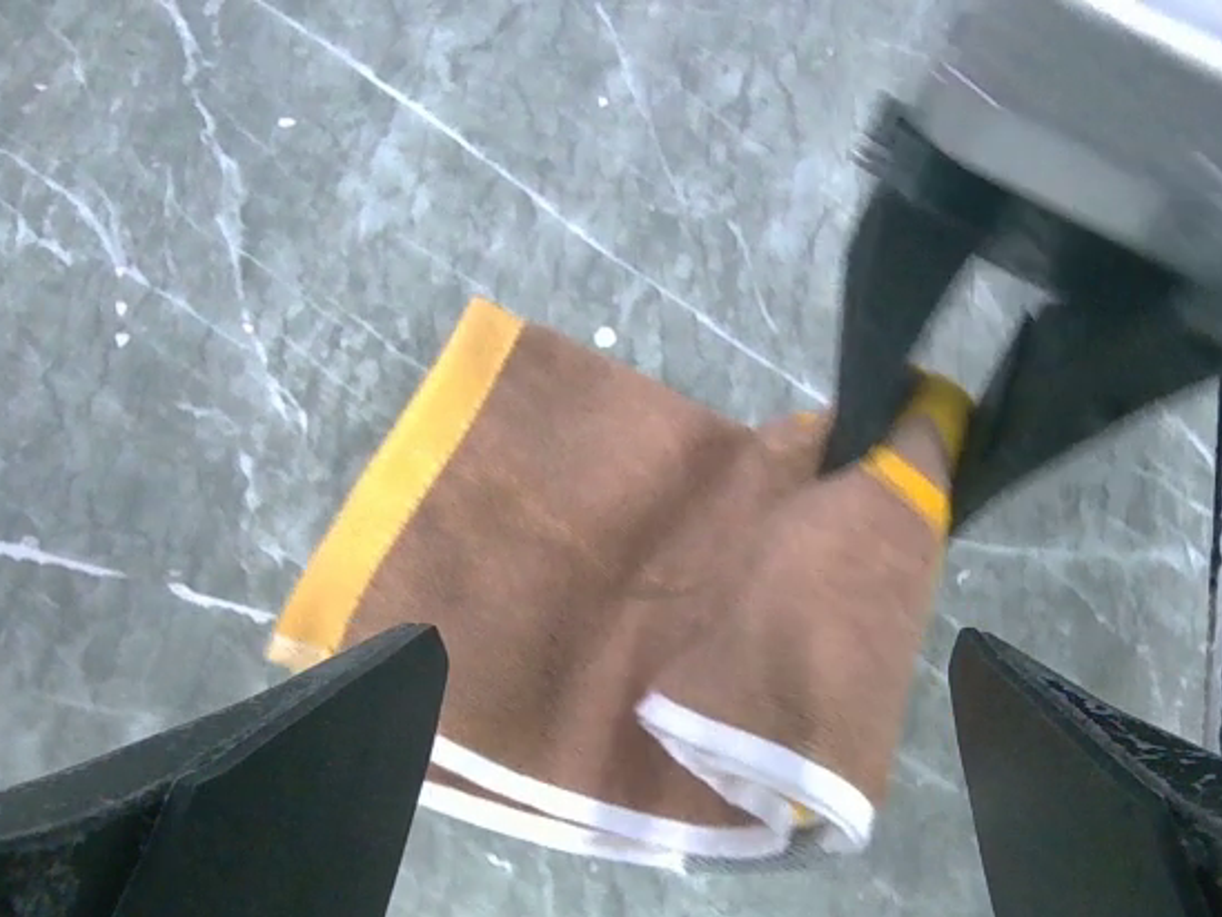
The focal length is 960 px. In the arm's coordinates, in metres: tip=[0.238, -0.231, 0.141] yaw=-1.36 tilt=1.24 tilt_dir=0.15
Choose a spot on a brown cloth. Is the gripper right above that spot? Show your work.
Brown cloth: at (673, 590)
Where the gripper would land: (656, 715)
Gap right in the picture ≈ 0.008 m
Gap up in the picture ≈ 0.044 m
Picture right, in the arm's axes = (cos(yaw), sin(yaw)) = (cos(-1.36), sin(-1.36)) = (0.209, -0.978)
Picture up, in the arm's axes = (-sin(yaw), cos(yaw)) = (0.978, 0.209)
Move = gap right · picture right + gap up · picture up = 0.008 · (0.209, -0.978) + 0.044 · (0.978, 0.209) = (0.045, 0.001) m
Target = tip + move = (0.238, -0.231) + (0.045, 0.001) = (0.283, -0.230) m
Length of the move = √(0.045² + 0.001²) = 0.045 m
Lined up (within 0.02 m)? 0.045 ≥ 0.02, so no
